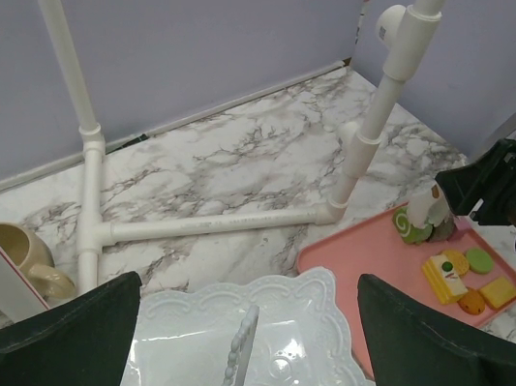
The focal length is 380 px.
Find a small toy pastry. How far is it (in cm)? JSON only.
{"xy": [500, 292], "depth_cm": 56.0}
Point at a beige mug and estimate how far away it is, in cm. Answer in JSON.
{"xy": [28, 252], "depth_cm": 42.8}
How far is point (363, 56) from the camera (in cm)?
89.3
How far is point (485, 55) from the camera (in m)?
0.674
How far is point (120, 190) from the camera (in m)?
0.603
